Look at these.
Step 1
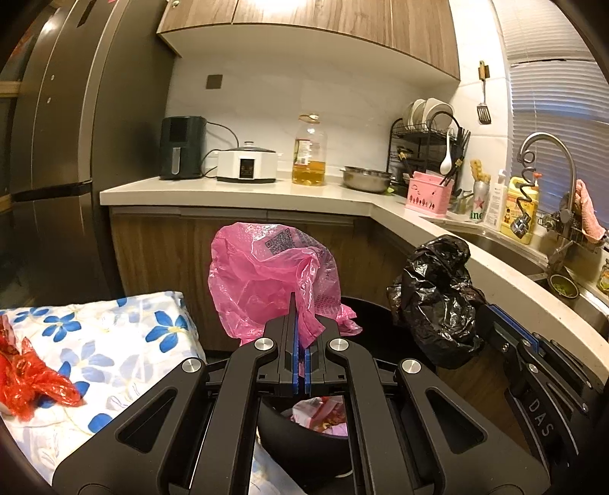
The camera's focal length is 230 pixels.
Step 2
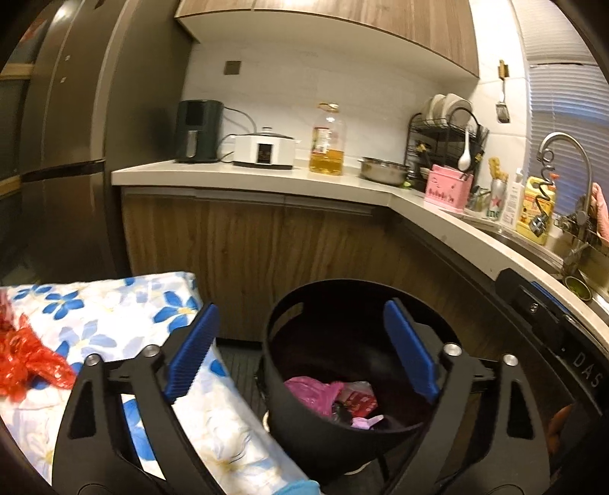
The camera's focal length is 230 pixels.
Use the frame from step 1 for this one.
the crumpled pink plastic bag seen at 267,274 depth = 12 cm
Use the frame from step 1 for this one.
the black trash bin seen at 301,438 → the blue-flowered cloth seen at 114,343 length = 32 cm
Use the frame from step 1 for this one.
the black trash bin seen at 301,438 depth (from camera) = 15 cm
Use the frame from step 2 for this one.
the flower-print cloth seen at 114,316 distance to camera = 26 cm
